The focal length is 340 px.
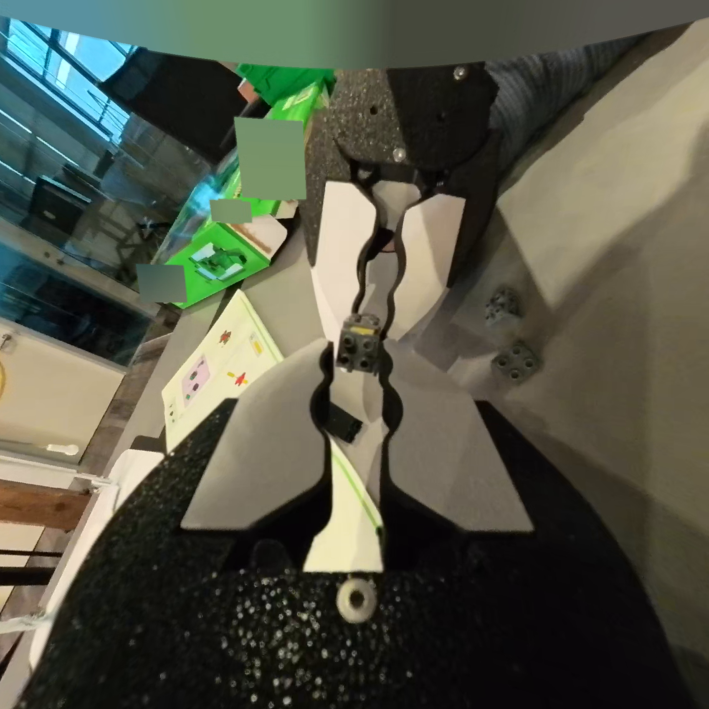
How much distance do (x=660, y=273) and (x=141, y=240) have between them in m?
4.320

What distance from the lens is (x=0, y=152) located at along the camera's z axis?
388.8 cm

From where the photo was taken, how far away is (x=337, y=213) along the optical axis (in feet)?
0.550

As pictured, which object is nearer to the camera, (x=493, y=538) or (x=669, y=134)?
(x=493, y=538)

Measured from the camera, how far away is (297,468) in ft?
0.242

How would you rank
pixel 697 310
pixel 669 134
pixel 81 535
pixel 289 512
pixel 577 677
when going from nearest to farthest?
pixel 577 677 → pixel 289 512 → pixel 697 310 → pixel 669 134 → pixel 81 535

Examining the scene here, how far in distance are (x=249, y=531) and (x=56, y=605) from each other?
0.464 m

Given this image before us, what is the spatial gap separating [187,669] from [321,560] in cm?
15.3

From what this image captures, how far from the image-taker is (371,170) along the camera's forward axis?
170mm

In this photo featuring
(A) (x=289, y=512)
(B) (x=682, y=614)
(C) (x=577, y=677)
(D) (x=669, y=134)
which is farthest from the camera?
(D) (x=669, y=134)

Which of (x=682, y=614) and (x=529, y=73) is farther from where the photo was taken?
(x=529, y=73)

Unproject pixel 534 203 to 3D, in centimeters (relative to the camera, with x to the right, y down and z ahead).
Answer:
(10.5, -8.8, 20.1)

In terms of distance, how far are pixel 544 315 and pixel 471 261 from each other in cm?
6.4

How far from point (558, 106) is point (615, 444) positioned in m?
0.213

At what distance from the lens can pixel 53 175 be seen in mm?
4165

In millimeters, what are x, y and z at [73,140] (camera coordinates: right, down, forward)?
(-3471, -2636, 4254)

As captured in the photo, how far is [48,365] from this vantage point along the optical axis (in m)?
2.942

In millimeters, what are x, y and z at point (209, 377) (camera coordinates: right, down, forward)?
(-160, 26, 372)

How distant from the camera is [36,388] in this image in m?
2.871

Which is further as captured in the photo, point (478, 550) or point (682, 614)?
point (682, 614)

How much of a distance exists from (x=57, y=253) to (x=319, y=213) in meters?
4.203

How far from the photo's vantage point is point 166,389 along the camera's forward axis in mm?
435

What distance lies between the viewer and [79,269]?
3288 millimetres
